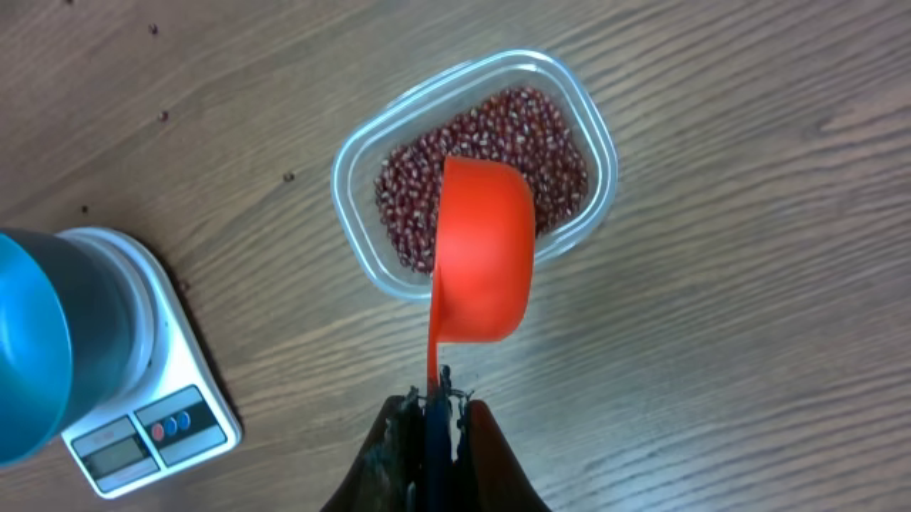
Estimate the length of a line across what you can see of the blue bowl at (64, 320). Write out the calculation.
Physical size ≈ 12.7 cm
Edges: (65, 241), (65, 428)
Size in the image = 428 - 241 = 187 px
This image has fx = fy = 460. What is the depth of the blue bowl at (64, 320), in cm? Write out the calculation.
Distance = focal length * physical size / size in the image = 460 * 12.7 / 187 = 31.2 cm
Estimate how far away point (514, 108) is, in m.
0.289
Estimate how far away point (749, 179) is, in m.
0.301
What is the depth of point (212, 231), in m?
0.380
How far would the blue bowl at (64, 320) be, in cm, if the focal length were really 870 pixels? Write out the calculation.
Distance = focal length * physical size / size in the image = 870 * 12.7 / 187 = 59.1 cm
